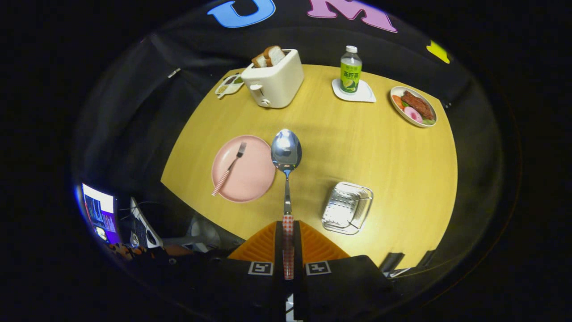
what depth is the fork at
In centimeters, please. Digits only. 40.3
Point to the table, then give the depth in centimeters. column 393, row 170, 30.7 centimetres
